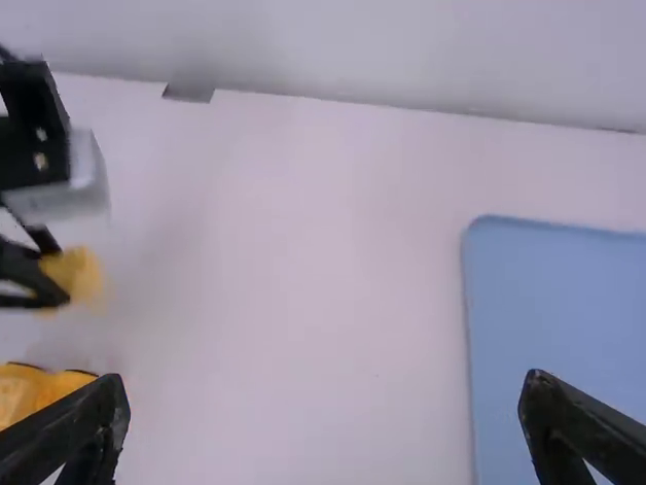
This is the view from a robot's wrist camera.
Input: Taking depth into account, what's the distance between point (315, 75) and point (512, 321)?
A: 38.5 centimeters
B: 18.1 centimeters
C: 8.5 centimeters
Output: A
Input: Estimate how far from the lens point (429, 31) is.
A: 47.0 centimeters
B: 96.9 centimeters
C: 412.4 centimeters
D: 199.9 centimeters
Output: A
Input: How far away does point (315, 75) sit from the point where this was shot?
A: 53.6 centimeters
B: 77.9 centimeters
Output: A
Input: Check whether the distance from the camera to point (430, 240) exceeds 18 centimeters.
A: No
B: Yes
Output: B
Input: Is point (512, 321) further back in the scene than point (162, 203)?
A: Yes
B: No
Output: B
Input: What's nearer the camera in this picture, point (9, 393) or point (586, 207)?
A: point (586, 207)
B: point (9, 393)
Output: B
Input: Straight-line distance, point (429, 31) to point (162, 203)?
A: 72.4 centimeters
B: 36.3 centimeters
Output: B
